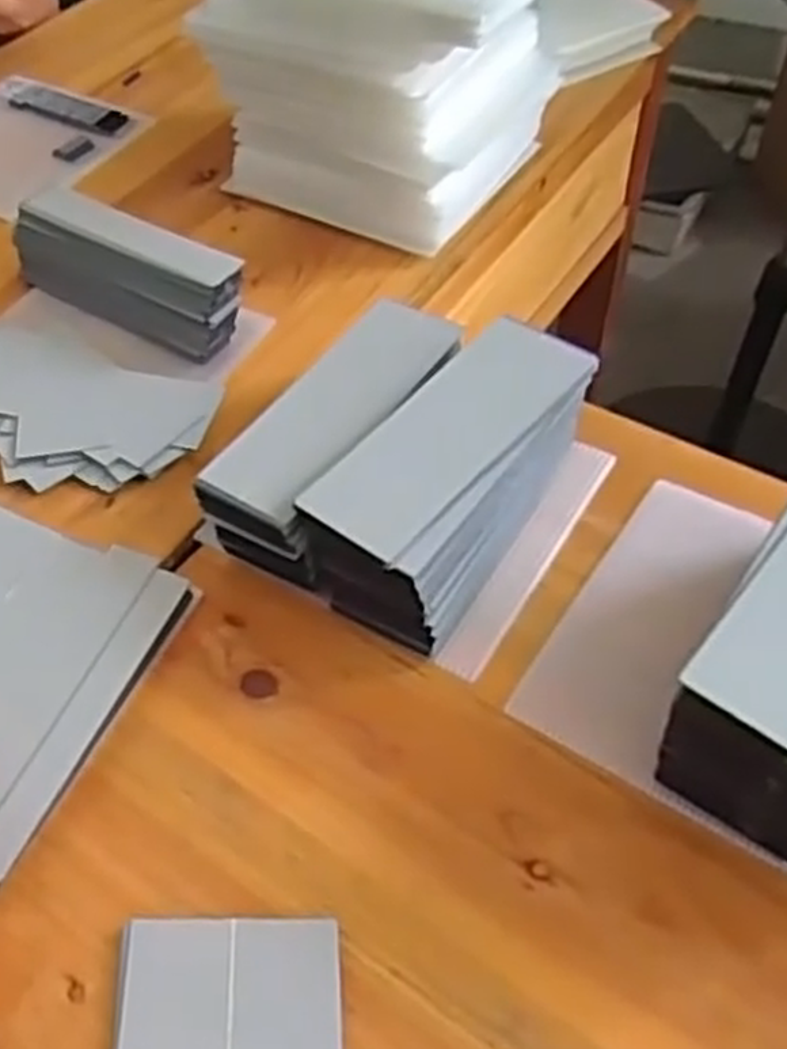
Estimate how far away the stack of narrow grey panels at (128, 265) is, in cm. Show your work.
Edge pixels: (15, 226), (236, 317)
Physical size ≈ 14.3 cm
Size in the image = √((236 − 15)² + (317 − 226)²) = 239 px
Focal length ≈ 1080 px
Depth = focal length × physical size / size in the image = 1080 × 14.3 / 239 = 64.6 cm
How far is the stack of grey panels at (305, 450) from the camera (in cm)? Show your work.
Edge pixels: (394, 302), (238, 560)
Physical size ≈ 15.0 cm
Size in the image = √((394 − 238)² + (560 − 302)²) = 301 px
Depth = focal length × physical size / size in the image = 1080 × 15.0 / 301 = 53.8 cm
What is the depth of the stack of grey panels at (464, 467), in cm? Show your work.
Edge pixels: (540, 330), (346, 616)
Physical size ≈ 16.3 cm
Size in the image = √((540 − 346)² + (616 − 330)²) = 346 px
Depth = focal length × physical size / size in the image = 1080 × 16.3 / 346 = 50.9 cm
